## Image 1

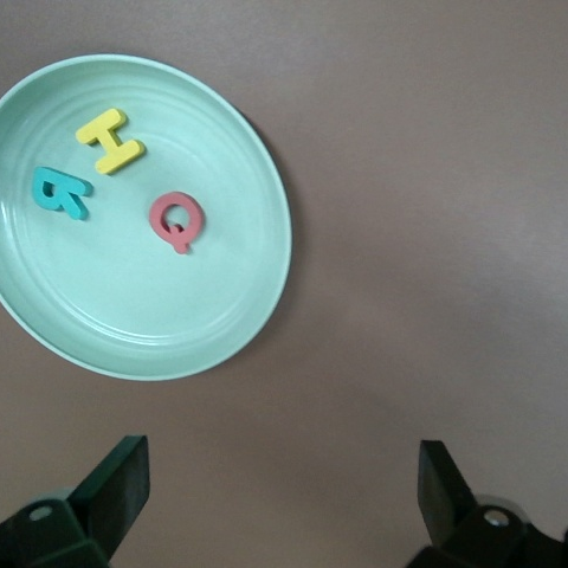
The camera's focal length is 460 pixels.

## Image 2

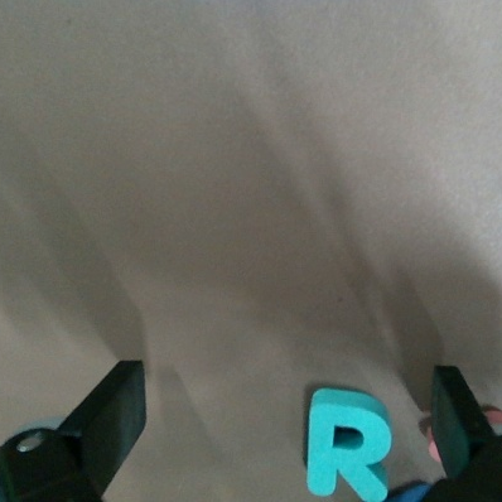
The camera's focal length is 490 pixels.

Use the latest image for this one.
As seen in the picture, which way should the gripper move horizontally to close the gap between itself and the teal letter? right
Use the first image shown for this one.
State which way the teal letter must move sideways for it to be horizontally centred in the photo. right
